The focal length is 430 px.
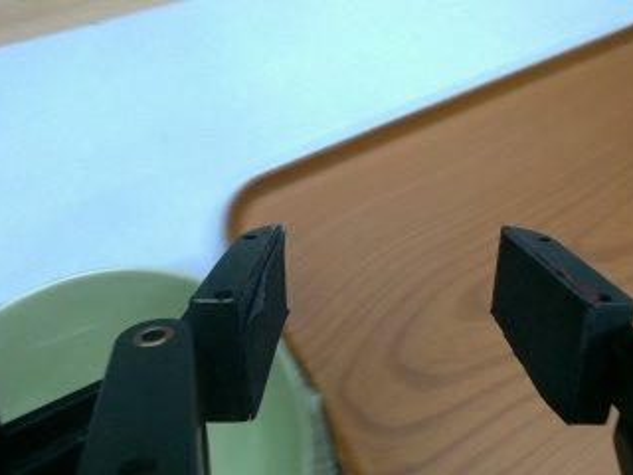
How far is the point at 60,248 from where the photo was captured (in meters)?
0.232

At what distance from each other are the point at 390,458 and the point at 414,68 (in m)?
0.247

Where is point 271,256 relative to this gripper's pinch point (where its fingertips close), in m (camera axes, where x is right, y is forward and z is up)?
(-0.028, -0.021, 0.004)

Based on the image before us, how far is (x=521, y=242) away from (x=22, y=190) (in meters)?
0.258

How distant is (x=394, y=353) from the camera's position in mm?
209

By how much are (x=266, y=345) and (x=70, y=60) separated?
11.28 inches

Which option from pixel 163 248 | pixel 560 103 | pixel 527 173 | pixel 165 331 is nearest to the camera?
pixel 165 331

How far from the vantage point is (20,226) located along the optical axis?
0.777 ft

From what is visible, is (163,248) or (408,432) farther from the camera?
(163,248)

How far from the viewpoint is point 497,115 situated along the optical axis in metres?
0.280

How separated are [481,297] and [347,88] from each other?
0.162 m

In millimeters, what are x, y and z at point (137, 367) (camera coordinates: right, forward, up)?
(-26, 64, -19)

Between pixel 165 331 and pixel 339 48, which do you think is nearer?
pixel 165 331

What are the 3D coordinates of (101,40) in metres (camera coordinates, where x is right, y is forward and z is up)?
(-0.143, 0.299, 0.132)

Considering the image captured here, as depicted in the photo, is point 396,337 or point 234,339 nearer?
point 234,339

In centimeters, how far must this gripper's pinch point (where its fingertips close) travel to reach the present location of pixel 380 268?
11.8

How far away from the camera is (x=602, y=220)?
0.245 m

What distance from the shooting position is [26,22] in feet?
0.991

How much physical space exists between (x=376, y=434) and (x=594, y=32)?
346 mm

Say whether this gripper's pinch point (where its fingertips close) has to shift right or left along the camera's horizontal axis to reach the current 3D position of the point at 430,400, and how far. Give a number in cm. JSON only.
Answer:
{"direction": "right", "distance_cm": 3.5}

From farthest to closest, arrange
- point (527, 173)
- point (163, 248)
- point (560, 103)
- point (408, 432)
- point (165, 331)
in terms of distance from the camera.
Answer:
1. point (560, 103)
2. point (527, 173)
3. point (163, 248)
4. point (408, 432)
5. point (165, 331)

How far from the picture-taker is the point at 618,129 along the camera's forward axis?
0.277 metres

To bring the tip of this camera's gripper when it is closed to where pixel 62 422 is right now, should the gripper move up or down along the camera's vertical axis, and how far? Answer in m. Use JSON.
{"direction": "down", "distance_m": 0.020}

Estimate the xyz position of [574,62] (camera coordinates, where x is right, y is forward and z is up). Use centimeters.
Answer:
(19.1, 30.1, 12.9)

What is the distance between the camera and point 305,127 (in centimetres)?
27.2

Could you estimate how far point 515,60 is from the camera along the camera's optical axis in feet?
1.008

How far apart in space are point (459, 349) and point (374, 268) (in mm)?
60
